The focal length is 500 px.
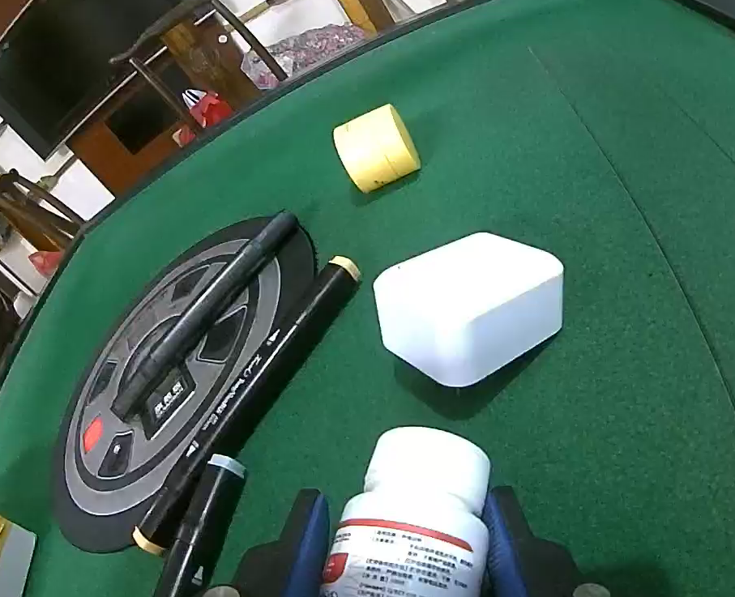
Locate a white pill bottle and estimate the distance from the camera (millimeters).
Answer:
(402,570), 86 millimeters

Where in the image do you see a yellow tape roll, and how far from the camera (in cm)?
(378,153), 24.4 cm

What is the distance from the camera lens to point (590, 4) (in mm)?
338

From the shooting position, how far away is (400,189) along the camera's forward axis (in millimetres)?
261

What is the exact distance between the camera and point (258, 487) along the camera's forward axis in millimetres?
172

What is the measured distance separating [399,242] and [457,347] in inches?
4.28

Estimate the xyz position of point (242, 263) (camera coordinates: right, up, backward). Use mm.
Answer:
(-68, 20, -267)

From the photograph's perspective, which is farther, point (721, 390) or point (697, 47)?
point (697, 47)

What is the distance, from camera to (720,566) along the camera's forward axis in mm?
80

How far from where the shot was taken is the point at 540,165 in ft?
0.70

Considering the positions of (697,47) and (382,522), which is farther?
(697,47)

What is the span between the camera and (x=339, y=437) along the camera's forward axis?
0.17 m

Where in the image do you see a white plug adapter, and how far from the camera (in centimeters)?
[471, 319], 12.4 centimeters

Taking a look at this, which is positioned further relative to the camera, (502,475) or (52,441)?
(52,441)

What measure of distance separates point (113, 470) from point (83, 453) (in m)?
0.05

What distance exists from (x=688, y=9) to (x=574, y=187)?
0.23 meters

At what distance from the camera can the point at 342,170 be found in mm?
315

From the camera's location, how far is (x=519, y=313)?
0.430 ft

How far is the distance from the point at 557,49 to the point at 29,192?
1727 millimetres

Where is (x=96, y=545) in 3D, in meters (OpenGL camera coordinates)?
(-0.139, -0.117, -0.201)
